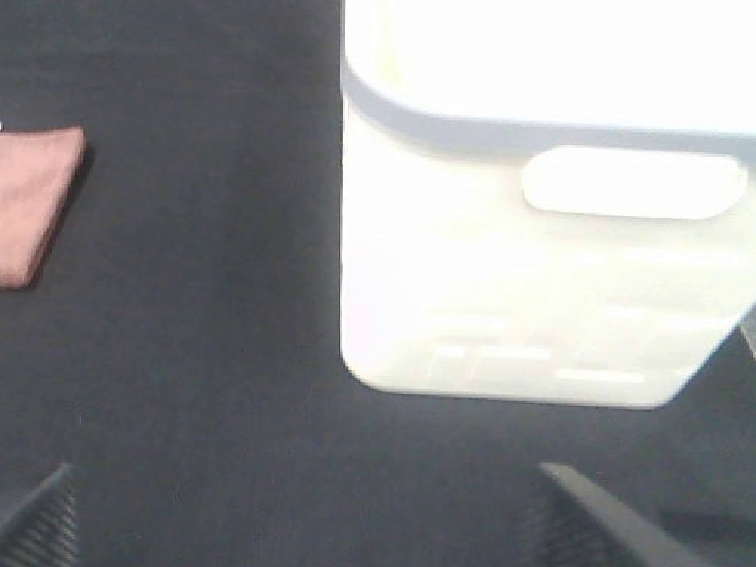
How long is the handle cut-out at column 633, row 182 please, in cm? 9.7 cm
Distance of the handle cut-out at column 633, row 182 from the lens, in cm? 32.0 cm
